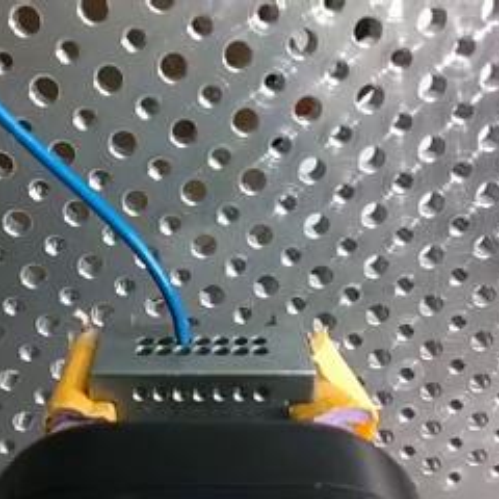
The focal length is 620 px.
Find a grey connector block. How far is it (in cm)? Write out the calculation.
Pixel: (233, 377)
Endpoints: (92, 373), (314, 373)
Span in the image = 314 - 92 = 222 px
Real span ≈ 4.3 cm
Depth = focal length × real span / span in the image = 620 × 4.3 / 222 = 12.0 cm
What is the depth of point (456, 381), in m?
0.25
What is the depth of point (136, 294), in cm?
22.6
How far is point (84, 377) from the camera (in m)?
0.13
